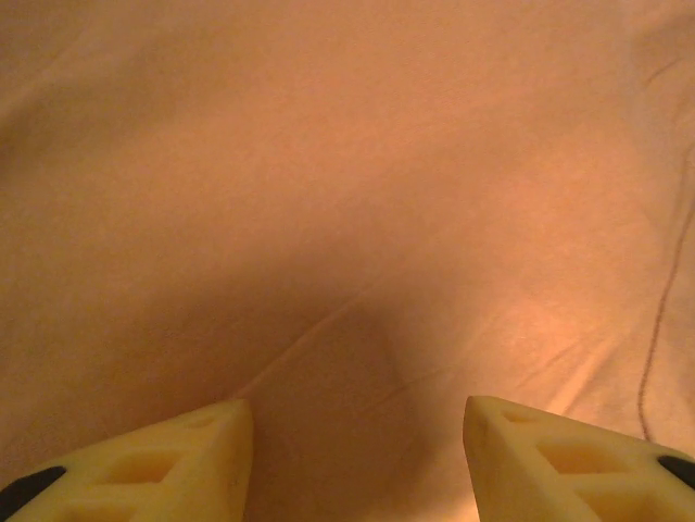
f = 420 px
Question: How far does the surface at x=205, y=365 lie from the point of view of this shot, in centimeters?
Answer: It's roughly 9.3 cm from the lens.

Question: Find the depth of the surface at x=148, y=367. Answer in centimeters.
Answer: The depth is 9.0 cm.

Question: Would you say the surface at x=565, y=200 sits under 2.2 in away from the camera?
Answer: No.

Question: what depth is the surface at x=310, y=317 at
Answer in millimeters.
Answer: It's about 100 mm away.

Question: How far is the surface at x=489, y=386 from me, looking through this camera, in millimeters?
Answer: Somewhere near 113 mm.

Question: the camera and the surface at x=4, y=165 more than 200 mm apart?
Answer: No.

